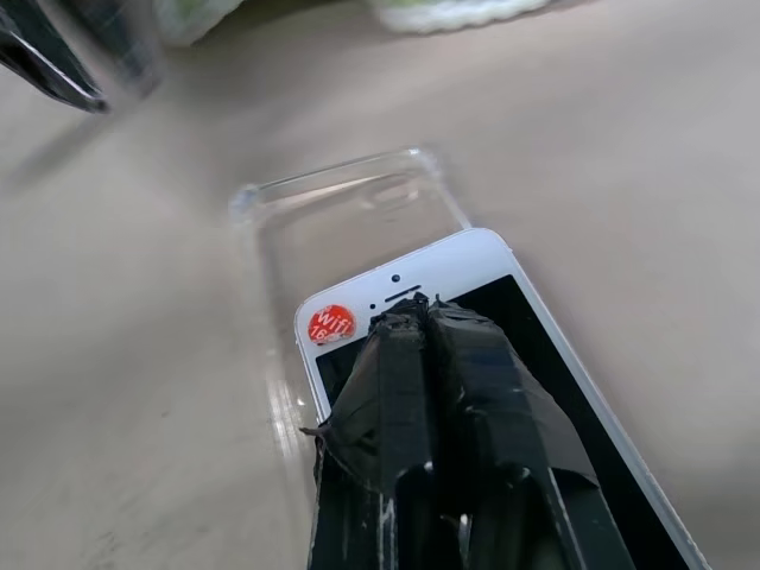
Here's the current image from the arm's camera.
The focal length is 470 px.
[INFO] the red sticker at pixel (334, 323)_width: 0.012 metres
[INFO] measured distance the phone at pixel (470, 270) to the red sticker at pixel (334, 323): 0.038 metres
